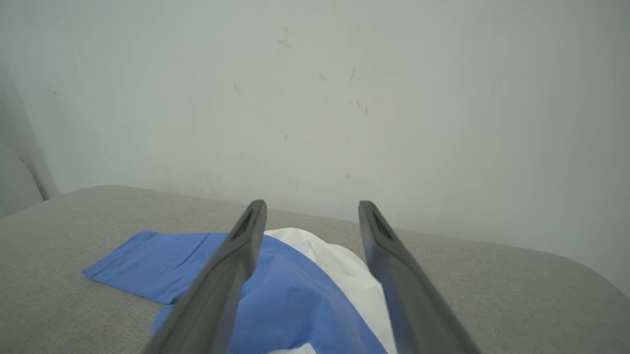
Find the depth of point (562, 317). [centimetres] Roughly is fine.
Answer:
27
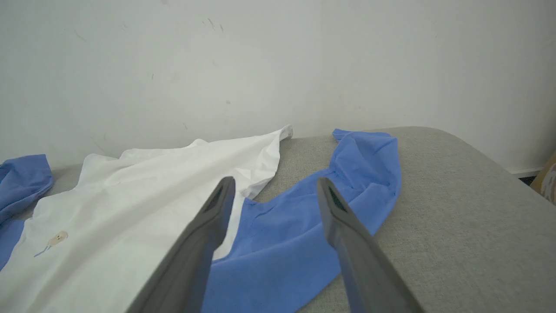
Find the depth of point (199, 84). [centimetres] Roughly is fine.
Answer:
49
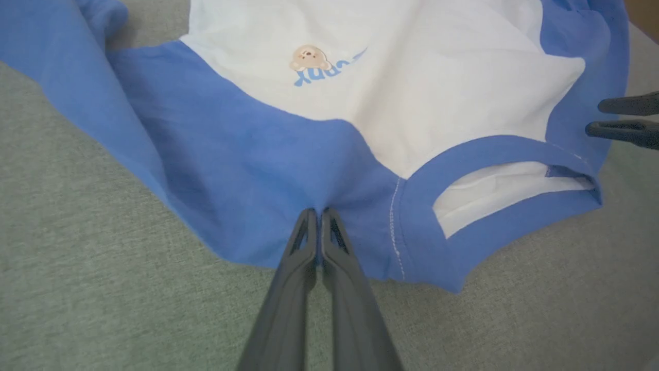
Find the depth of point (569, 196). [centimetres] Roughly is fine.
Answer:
16
